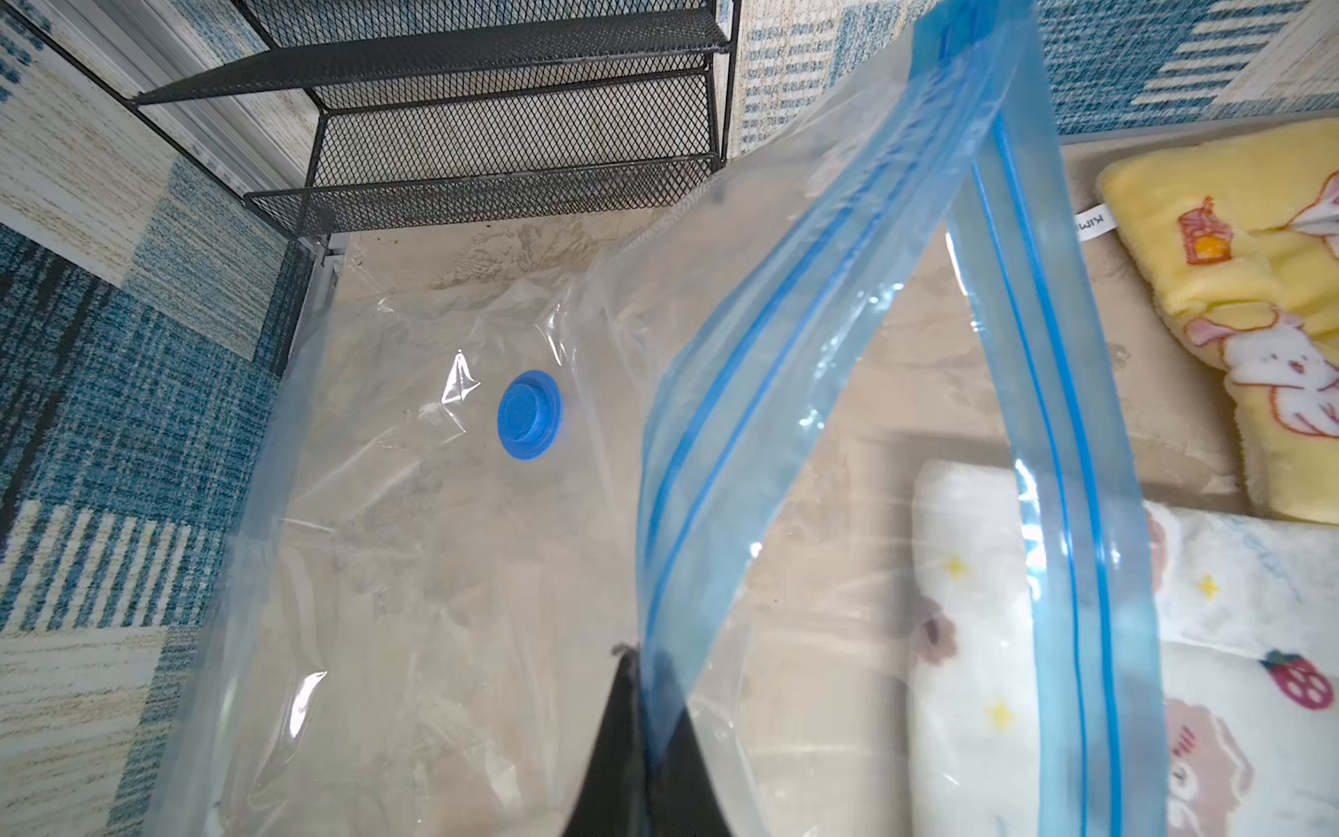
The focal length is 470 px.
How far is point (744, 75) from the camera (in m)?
0.38
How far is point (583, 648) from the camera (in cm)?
30.9
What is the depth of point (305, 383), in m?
0.41
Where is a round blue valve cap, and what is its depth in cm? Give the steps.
Position in the image: (532, 399)
Opposite edges: (530, 371), (530, 460)
Apparent size = 460 - 371 = 89 px
Actual size: about 6.5 cm
Depth = focal length * actual size / apparent size = 470 * 6.5 / 89 = 34.3 cm
